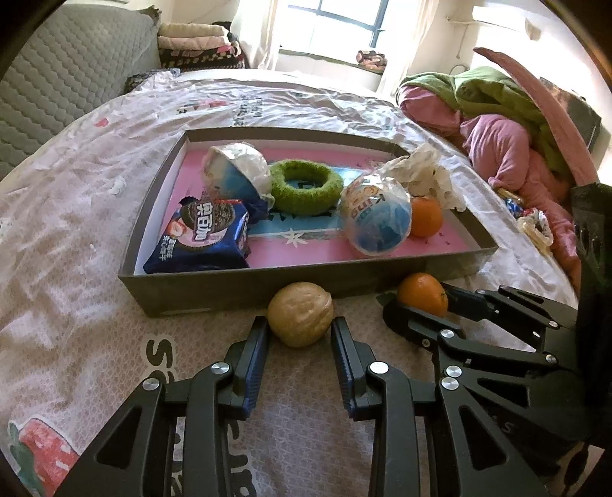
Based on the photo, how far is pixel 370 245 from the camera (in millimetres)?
150

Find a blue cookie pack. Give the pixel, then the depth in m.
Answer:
(203,236), 0.129 m

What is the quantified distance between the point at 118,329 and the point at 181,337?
0.042 meters

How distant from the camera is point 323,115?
0.456 m

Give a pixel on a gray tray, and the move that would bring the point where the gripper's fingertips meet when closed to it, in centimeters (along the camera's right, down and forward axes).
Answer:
(230, 285), offset (-3.6, -2.3, -1.6)

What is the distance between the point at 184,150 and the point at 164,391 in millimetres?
261

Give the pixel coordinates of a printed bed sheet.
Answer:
[69,199]

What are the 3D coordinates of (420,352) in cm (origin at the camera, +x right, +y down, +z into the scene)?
(7.4, 5.7, 12.7)

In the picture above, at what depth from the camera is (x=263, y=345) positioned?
0.319 ft

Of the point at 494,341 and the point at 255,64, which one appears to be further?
the point at 255,64

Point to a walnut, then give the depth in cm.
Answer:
(300, 319), 10.6 cm

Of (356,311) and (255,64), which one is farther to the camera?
(255,64)

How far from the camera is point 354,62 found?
194.9 centimetres

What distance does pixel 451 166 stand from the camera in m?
0.411

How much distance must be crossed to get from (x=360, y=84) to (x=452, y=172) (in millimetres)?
2696

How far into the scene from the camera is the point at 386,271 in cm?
13.9

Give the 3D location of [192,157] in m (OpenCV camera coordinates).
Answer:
(-0.128, -0.122, 0.235)

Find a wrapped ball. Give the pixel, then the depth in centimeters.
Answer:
(239, 175), 15.3 centimeters

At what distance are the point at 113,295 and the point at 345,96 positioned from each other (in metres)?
0.839

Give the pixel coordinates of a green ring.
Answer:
[306,185]

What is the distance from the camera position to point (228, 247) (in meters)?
0.125

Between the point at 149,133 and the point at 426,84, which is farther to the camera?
the point at 426,84

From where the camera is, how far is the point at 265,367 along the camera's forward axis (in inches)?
4.49
